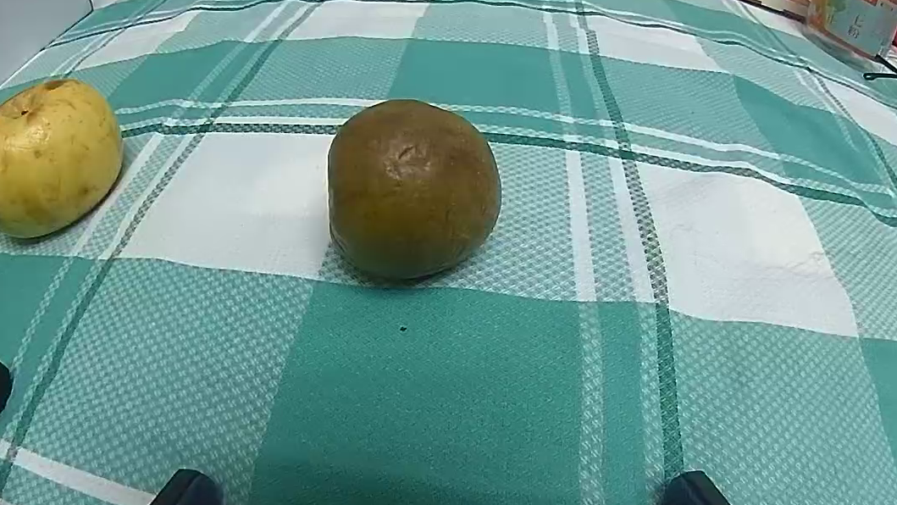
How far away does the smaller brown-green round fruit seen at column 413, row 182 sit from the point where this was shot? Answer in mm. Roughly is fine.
117 mm.
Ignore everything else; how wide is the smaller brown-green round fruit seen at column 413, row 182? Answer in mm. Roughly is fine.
43 mm.
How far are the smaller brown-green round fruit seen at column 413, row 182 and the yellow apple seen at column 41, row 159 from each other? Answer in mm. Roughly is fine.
135 mm.
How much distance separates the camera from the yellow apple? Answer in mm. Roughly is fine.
135 mm.
